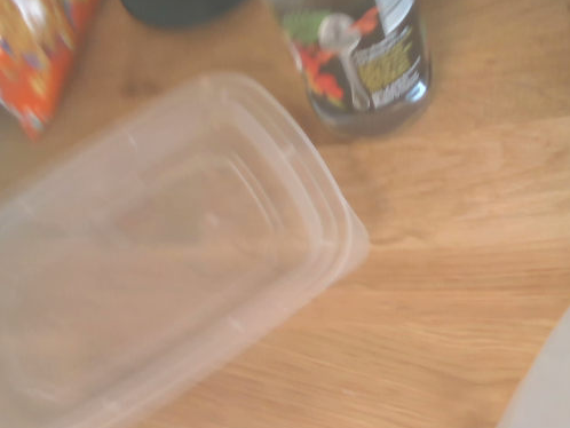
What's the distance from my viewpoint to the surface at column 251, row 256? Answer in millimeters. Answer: 345 mm or so.
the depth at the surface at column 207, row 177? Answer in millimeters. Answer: The depth is 371 mm.
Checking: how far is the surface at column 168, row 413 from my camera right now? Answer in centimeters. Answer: Roughly 32.6 cm from the viewpoint.
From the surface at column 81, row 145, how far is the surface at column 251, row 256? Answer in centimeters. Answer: They're about 13.9 cm apart.
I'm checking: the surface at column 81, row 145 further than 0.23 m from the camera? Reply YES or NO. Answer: YES.
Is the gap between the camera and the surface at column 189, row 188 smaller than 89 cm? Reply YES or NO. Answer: YES.
